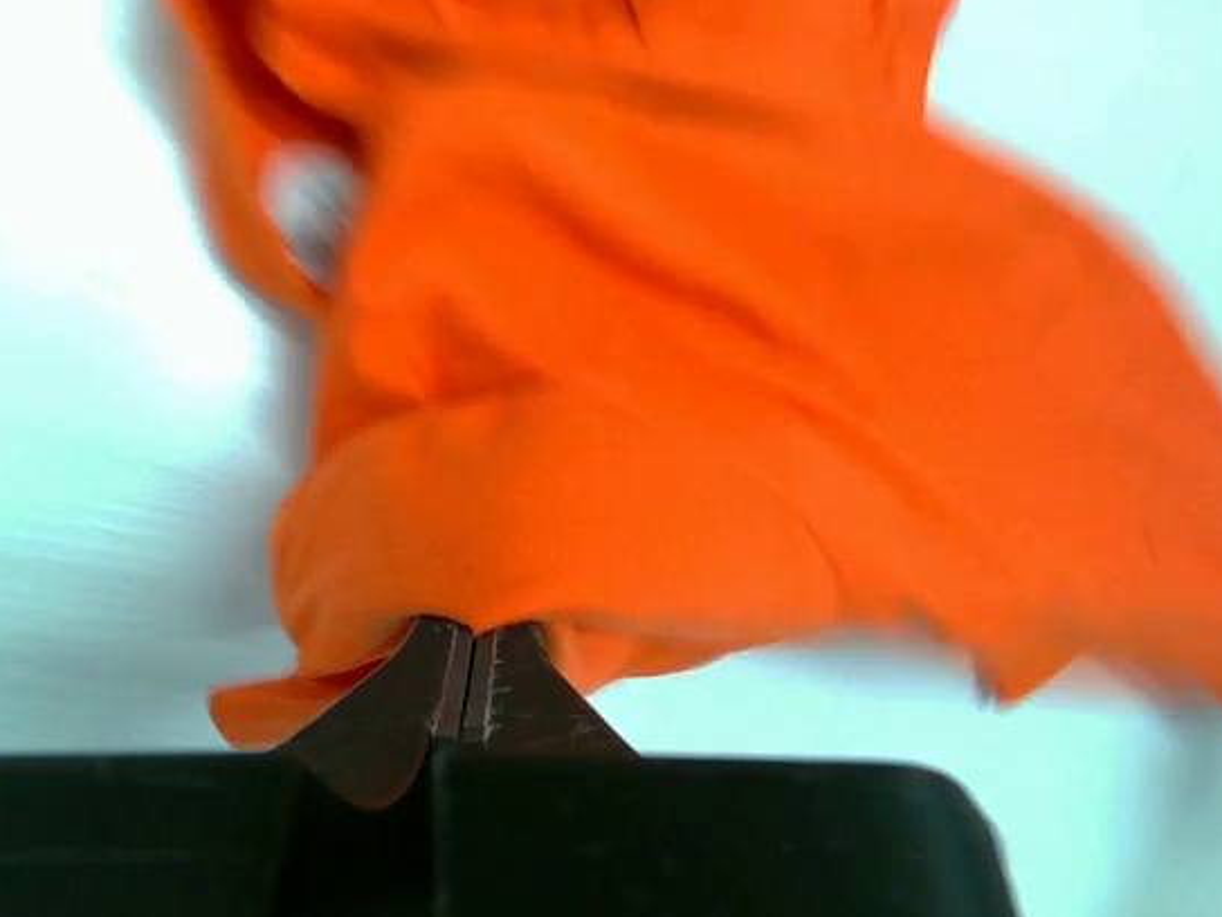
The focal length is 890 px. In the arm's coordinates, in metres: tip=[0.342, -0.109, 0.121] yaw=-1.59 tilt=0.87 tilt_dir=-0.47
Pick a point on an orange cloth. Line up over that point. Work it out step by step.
Orange cloth: at (715, 358)
Where the gripper would land: (319, 524)
Error right in the image ≈ 0.118 m
Error up in the image ≈ 0.047 m
Image right, in the arm's axes = (cos(yaw), sin(yaw)) = (cos(-1.59), sin(-1.59)) = (-0.019, -1.000)
Image up, in the arm's axes = (-sin(yaw), cos(yaw)) = (1.000, -0.019)
Move = error right * image right + error up * image up = 0.118 * (-0.019, -1.000) + 0.047 * (1.000, -0.019) = (0.045, -0.119) m
Goal = tip + move = (0.342, -0.109) + (0.045, -0.119) = (0.387, -0.228) m
Distance to move = sqrt(0.045^2 + (-0.119)^2) = 0.127 m
Lined up before the move (within 0.02 m)? 0.127 >= 0.02, so no
